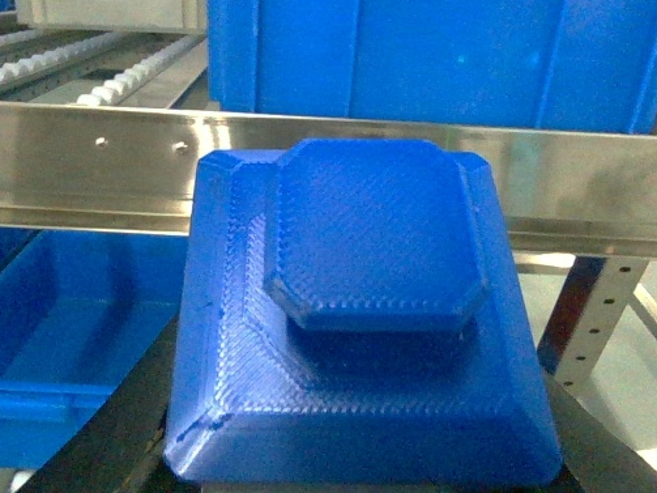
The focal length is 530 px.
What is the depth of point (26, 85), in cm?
66.1
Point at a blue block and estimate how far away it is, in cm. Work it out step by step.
Position in the image: (399, 374)
Edges: (181, 310), (523, 314)
Size in pixels = √((523 - 181)² + (314 - 310)²) = 342 px
True size ≈ 4.2 cm
Depth = focal length × true size / size in pixels = 530 × 4.2 / 342 = 6.5 cm
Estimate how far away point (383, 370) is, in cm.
6.1
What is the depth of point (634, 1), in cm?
34.1
